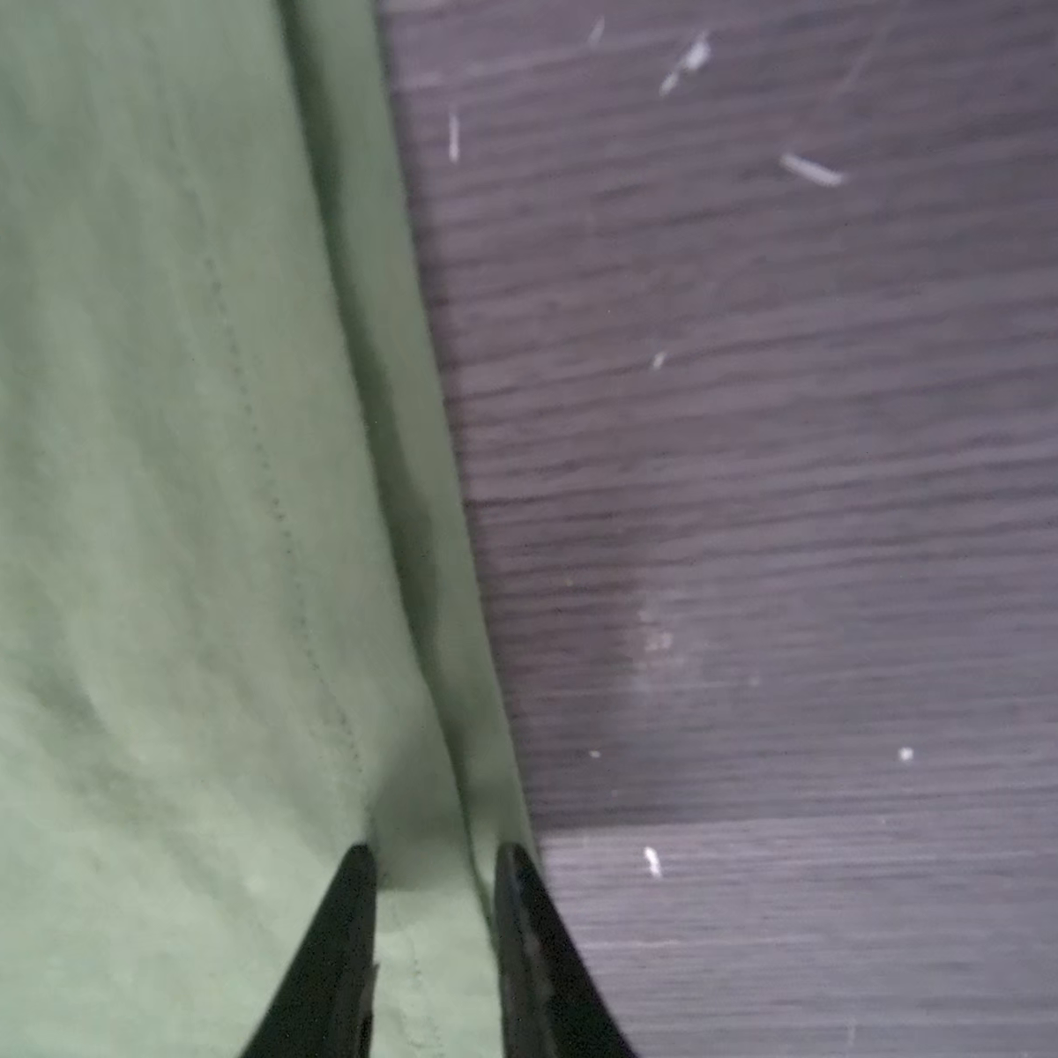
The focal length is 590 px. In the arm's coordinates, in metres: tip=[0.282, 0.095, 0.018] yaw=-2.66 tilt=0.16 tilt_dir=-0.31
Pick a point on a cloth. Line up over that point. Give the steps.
Cloth: pixel (62, 651)
Spot straight below the gripper: (446, 835)
Error right in the image ≈ -0.057 m
Error up in the image ≈ 0.033 m
Image right, in the arm's axes = (cos(yaw), sin(yaw)) = (cos(-2.66), sin(-2.66)) = (-0.886, -0.463)
Image up, in the arm's axes = (-sin(yaw), cos(yaw)) = (0.463, -0.886)
Move = error right × image right + error up × image up = -0.057 × (-0.886, -0.463) + 0.033 × (0.463, -0.886) = (0.066, -0.003) m
Target = tip + move = (0.282, 0.095) + (0.066, -0.003) = (0.348, 0.092) m
Distance to move = √(0.066² + (-0.003)²) = 0.066 m
Lined up to begin with (within 0.02 m)? 0.066 ≥ 0.02, so no
